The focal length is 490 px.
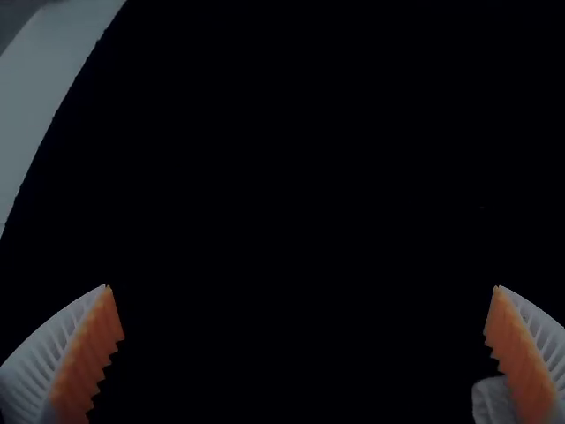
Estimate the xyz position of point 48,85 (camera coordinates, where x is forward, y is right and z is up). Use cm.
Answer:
(42.1, -27.1, 14.2)

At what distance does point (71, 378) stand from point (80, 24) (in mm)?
551

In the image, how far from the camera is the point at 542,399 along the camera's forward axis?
74mm

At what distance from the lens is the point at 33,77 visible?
17.29 inches

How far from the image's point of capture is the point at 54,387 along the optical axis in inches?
3.36

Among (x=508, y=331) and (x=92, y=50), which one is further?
(x=92, y=50)

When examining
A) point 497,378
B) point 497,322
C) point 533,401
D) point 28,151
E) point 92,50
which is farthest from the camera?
point 92,50

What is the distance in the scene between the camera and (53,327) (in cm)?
10.0

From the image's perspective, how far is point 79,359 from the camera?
9.8 centimetres

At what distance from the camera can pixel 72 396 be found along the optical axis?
9.1cm

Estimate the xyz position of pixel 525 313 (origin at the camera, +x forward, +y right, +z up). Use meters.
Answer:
(0.091, 0.045, -0.019)

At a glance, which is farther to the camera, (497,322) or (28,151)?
(28,151)

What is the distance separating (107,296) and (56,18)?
59.3 centimetres

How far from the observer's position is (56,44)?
1.576ft

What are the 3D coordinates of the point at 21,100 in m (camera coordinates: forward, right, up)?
(0.415, -0.305, 0.128)

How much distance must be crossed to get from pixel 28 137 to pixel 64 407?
0.372 meters

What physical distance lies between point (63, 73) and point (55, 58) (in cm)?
5.1

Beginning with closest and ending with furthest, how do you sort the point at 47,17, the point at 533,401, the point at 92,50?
the point at 533,401 → the point at 92,50 → the point at 47,17

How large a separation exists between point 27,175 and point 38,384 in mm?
294

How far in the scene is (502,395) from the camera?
17.9cm

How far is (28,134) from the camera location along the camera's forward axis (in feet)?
1.232

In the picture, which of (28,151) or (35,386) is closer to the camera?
(35,386)
